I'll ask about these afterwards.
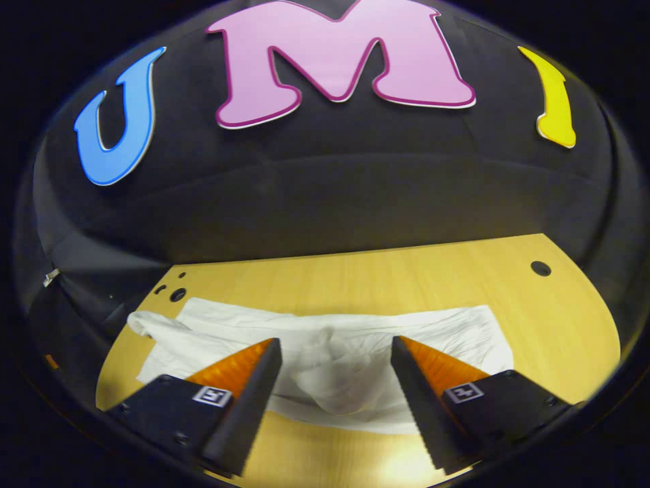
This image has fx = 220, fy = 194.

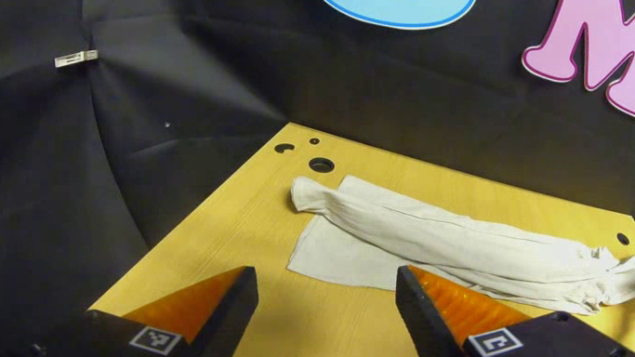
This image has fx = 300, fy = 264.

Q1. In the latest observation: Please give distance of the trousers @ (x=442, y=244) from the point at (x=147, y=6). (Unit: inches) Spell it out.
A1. Thirty-two inches.

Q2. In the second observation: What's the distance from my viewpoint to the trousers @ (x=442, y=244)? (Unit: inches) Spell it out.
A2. Nineteen inches.

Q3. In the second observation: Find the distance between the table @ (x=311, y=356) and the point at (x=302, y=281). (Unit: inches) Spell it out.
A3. Five inches.

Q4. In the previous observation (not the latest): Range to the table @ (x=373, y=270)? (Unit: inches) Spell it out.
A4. Eighteen inches.

